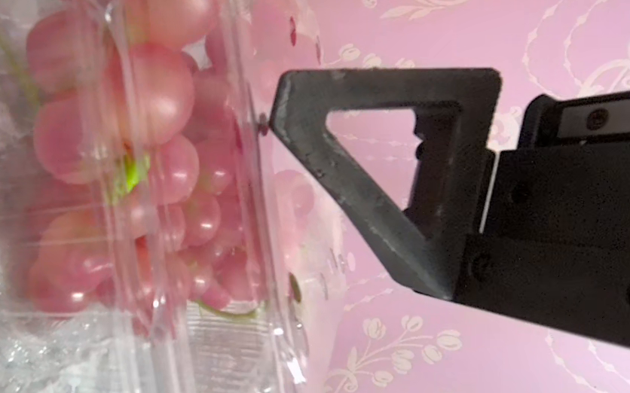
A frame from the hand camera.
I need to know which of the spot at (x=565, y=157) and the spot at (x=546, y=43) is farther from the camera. the spot at (x=546, y=43)
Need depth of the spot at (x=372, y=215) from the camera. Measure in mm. 150 millimeters
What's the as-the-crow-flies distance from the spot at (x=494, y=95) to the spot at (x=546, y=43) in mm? 443 millimeters
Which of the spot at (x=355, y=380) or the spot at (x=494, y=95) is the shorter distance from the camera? the spot at (x=494, y=95)
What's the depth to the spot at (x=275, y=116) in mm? 130 millimeters
